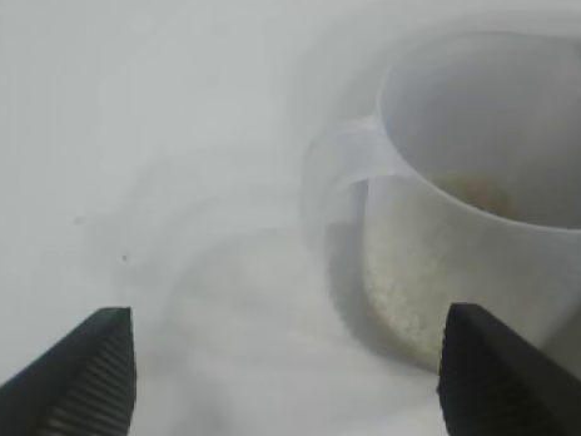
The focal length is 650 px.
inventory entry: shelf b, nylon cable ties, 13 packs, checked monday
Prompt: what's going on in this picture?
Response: a cloudy see-through cup with a handle and something brownish in it sits on a white surface, with two dark gripper fingers at the bottom edge.

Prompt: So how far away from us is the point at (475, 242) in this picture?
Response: 8.1 inches

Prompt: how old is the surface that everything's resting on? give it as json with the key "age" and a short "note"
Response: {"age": null, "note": "can't tell its age from a photo"}

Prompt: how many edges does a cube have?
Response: twelve edges

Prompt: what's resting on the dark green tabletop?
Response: the surface is actually white, not dark green, and a see-through cup is on it.

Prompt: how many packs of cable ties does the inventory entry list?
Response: 13 packs

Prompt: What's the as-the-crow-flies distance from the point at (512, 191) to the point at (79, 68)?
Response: 7.7 inches

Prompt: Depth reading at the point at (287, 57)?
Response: 12.0 inches

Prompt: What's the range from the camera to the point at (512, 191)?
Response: 10.0 inches

